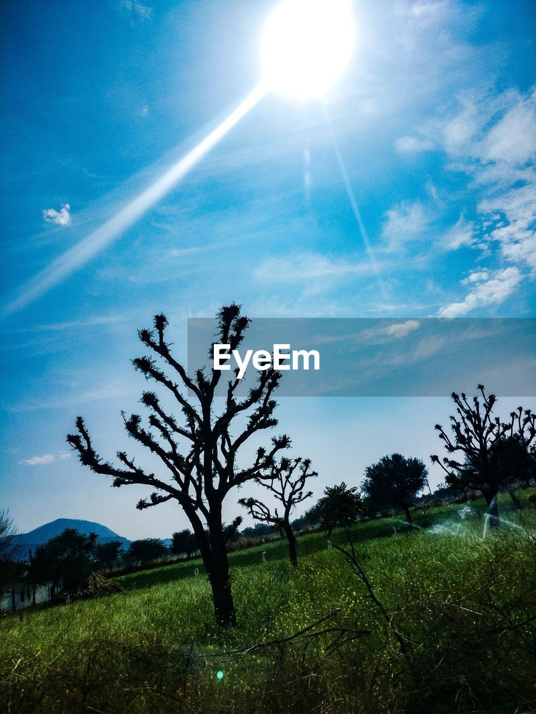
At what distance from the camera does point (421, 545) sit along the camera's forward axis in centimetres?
1244

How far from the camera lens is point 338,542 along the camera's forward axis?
30531 millimetres

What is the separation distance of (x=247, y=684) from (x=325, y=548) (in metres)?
28.3

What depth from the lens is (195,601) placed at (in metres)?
13.9

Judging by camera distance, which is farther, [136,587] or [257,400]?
[136,587]

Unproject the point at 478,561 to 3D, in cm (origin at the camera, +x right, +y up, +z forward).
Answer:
(423, -412, 693)

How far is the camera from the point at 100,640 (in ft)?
9.28

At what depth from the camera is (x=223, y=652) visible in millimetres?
2701

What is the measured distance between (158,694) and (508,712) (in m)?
2.08

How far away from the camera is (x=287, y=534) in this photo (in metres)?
20.1

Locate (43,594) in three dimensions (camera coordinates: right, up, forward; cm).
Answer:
(-3077, -3260, 4725)

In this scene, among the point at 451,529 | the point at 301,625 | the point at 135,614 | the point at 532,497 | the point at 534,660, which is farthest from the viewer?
the point at 532,497

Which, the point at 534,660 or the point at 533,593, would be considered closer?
the point at 534,660

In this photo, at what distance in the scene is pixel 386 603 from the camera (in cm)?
480

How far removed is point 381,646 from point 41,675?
2.65 m

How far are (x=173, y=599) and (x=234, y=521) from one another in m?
6.76

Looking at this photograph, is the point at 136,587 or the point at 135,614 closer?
the point at 135,614

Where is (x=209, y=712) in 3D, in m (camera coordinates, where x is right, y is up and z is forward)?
(-0.36, -2.18, 2.11)

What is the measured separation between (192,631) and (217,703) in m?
7.13

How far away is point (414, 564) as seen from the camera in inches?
363

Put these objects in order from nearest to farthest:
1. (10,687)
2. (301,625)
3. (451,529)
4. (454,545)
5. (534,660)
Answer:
1. (534,660)
2. (10,687)
3. (301,625)
4. (454,545)
5. (451,529)

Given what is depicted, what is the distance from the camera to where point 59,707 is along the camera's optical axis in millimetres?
2414

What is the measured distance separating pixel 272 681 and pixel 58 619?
17.5 meters
